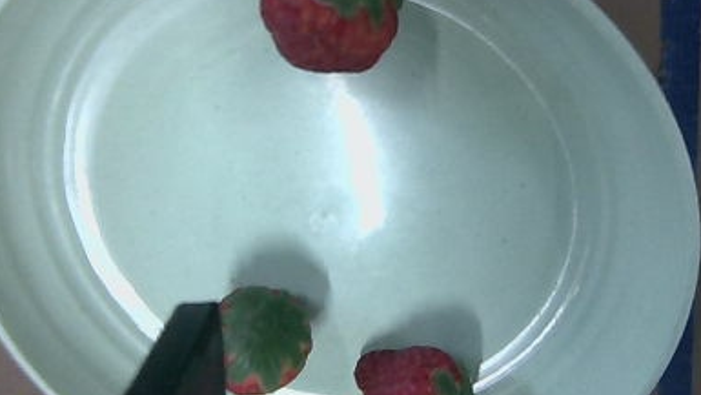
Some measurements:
### Q: fingertip offset to the red strawberry at x=419, y=394 in gripper frame?
[A] left by 11 mm, up by 57 mm, forward by 74 mm
[B] left by 11 mm, down by 57 mm, forward by 74 mm
[B]

### By how much should the gripper move forward to bring its tips level with the plate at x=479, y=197?
[A] 73 mm
[B] 156 mm
[A]

### Need to align with the plate: what's my horizontal and vertical correction?
right by 5 mm, up by 2 mm

